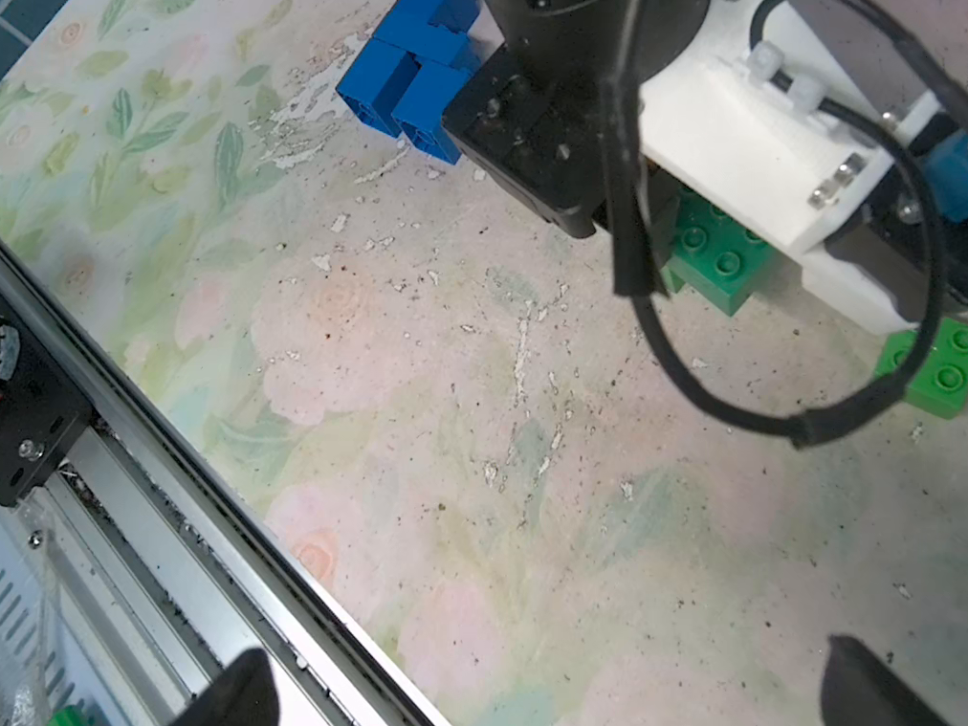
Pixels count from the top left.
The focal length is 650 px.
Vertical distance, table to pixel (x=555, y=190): 14 centimeters
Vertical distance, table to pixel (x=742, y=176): 15 centimeters
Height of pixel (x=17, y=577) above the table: 0 centimeters
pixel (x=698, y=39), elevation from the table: 15 centimeters
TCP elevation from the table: 19 centimeters
